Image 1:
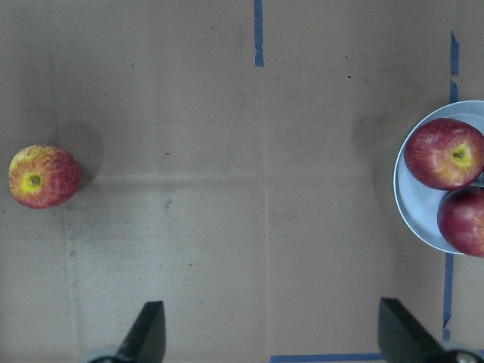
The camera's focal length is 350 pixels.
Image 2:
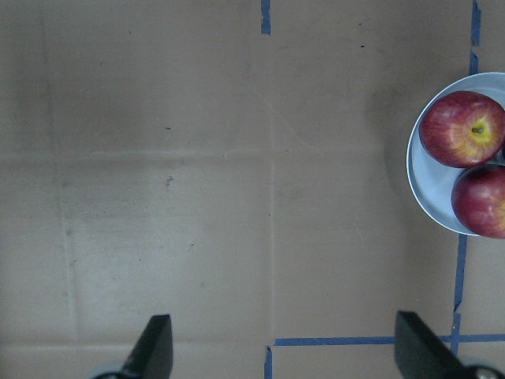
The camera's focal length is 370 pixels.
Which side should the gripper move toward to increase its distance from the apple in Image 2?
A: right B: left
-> B
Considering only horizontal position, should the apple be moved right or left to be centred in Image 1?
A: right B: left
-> A
